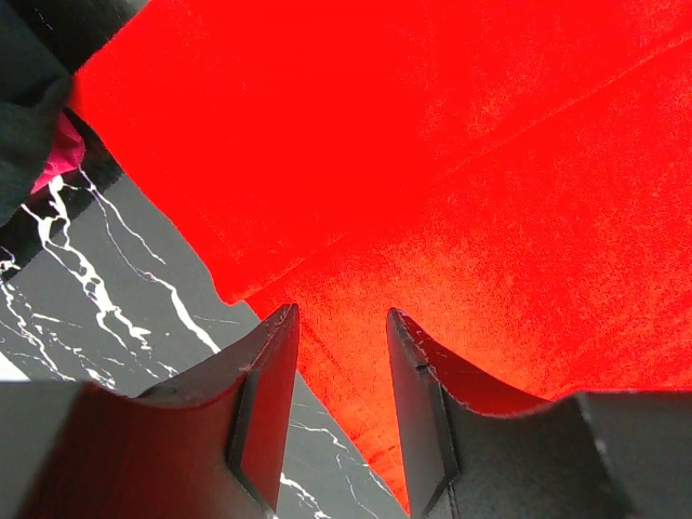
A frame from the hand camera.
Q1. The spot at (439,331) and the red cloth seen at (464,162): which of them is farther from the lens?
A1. the spot at (439,331)

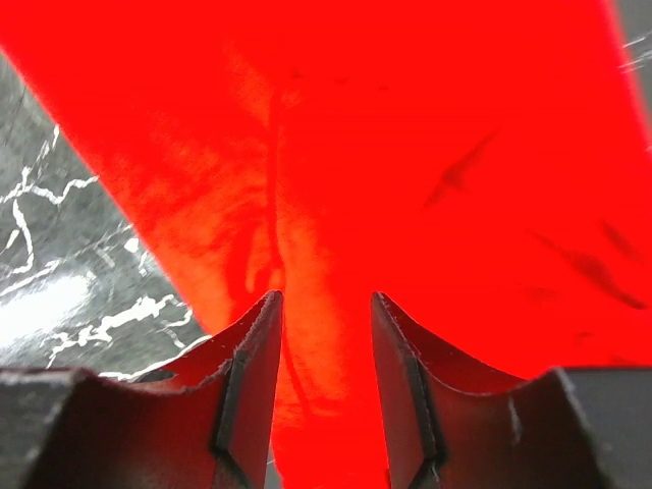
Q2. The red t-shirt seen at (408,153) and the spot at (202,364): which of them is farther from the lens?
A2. the red t-shirt seen at (408,153)

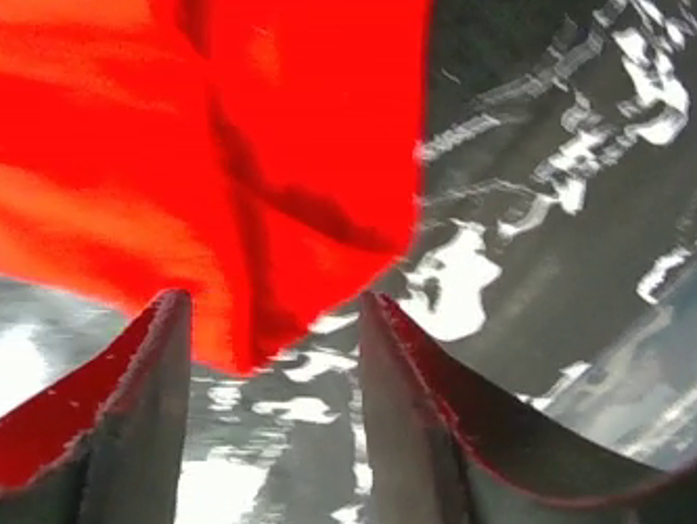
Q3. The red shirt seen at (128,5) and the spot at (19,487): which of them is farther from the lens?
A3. the red shirt seen at (128,5)

